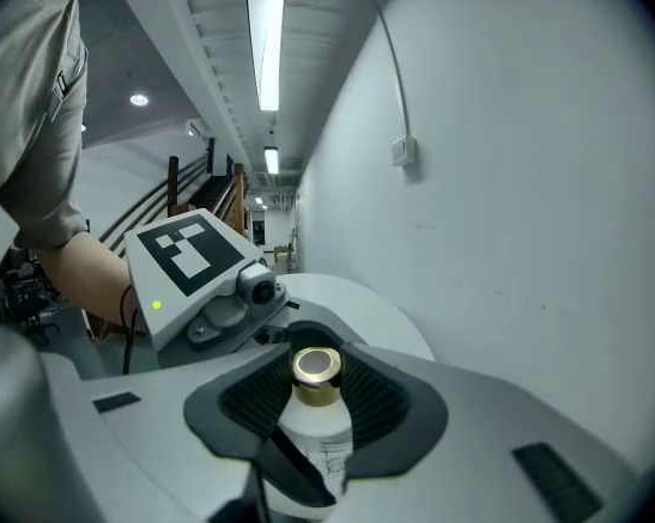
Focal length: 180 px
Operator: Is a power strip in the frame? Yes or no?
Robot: no
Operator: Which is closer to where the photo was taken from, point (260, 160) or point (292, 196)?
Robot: Point (260, 160) is closer to the camera.
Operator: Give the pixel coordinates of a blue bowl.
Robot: This image doesn't seem to have a blue bowl in it.
